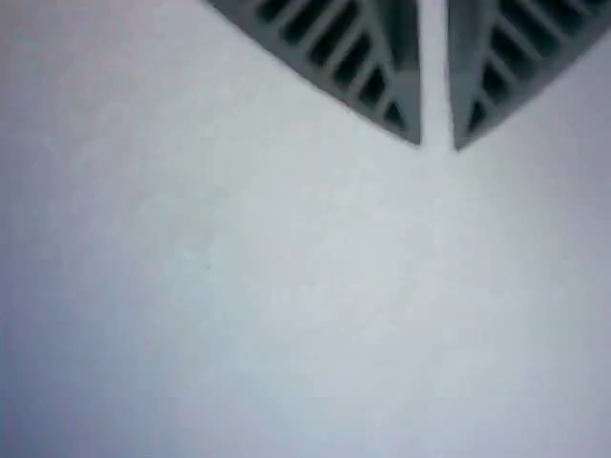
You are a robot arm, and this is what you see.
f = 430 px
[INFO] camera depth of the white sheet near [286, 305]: 8.6 inches
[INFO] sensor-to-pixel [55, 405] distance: 8.1 inches
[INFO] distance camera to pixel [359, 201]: 9.2 inches
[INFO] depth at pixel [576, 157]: 9.4 inches
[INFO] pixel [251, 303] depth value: 8.6 inches
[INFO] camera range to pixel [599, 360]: 8.2 inches
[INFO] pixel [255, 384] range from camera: 8.2 inches
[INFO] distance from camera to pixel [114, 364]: 8.3 inches
